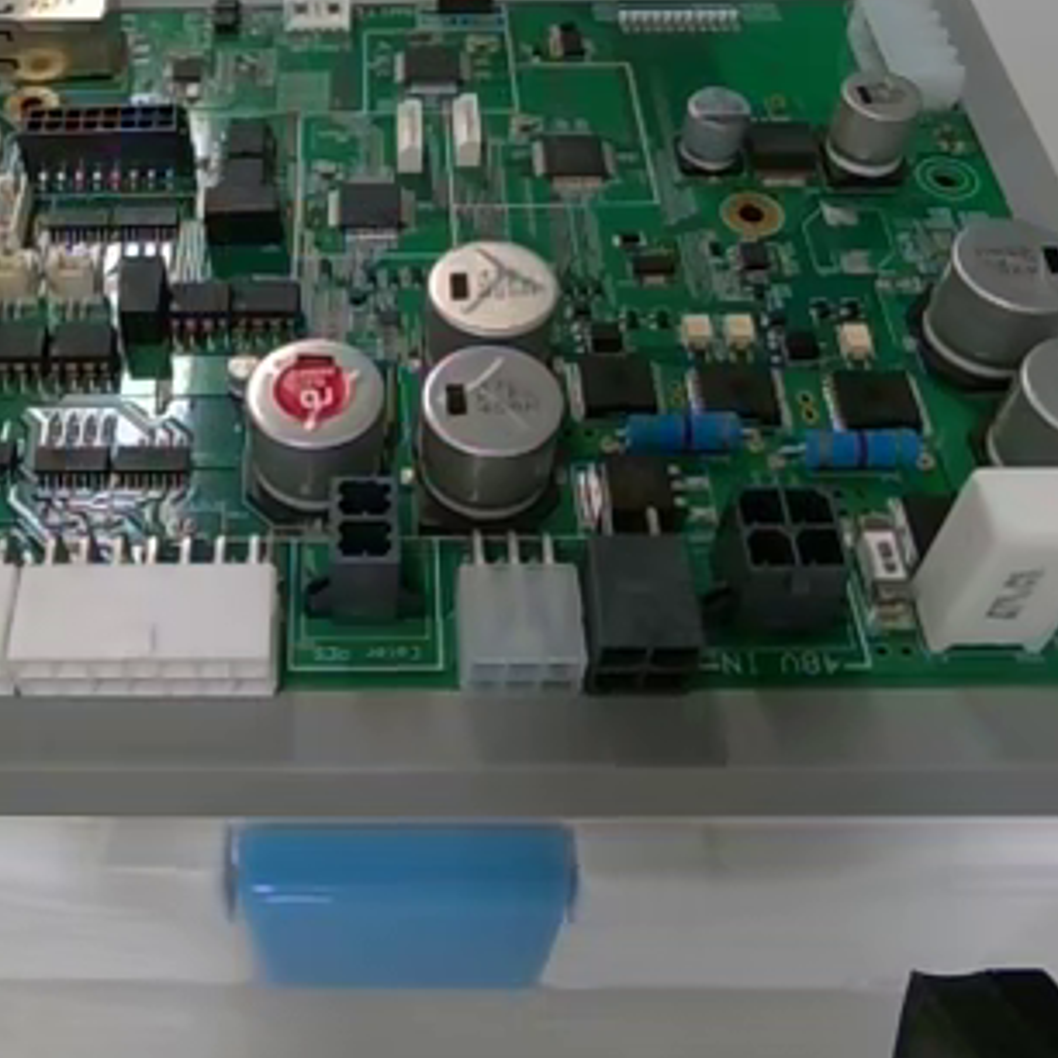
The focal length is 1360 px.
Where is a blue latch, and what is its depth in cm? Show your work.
Pixel: (392, 907)
Edge pixels: (229, 907), (572, 907)
Span in the image = 572 - 229 = 343 px
Real span ≈ 5.1 cm
Depth = focal length * real span / span in the image = 1360 * 5.1 / 343 = 20.2 cm
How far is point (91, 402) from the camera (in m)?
0.195
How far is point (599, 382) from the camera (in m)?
0.192
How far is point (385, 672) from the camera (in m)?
0.167
